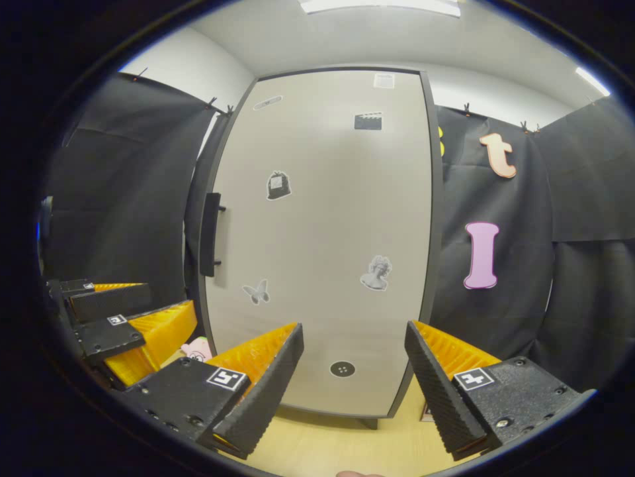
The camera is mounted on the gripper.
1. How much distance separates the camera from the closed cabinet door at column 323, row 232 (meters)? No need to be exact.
Roughly 0.29 meters from the viewpoint.
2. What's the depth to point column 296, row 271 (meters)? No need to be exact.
Point column 296, row 271 sits about 0.30 meters away.
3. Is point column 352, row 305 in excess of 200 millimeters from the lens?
Yes.
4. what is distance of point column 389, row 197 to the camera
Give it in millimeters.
It's roughly 266 millimeters from the lens.
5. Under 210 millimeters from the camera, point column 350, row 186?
No.
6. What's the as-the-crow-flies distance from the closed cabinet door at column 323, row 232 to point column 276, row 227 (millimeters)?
Just about 73 millimeters.
